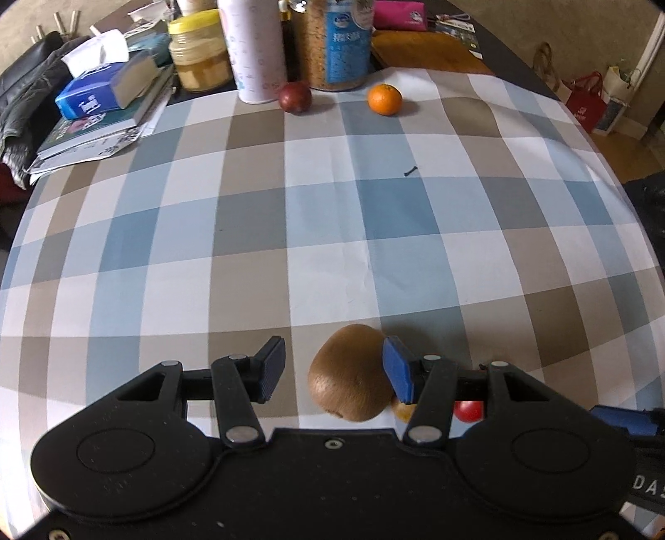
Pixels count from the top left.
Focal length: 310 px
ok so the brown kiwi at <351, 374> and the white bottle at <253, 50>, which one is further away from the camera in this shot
Looks like the white bottle.

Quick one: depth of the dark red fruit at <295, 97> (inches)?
It's 11.9 in away.

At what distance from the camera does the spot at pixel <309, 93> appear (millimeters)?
The depth is 308 mm.

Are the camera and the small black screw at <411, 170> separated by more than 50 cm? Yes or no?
no

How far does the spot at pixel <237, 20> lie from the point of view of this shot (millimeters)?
I'd say 231 mm.

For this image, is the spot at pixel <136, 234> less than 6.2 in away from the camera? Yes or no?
no

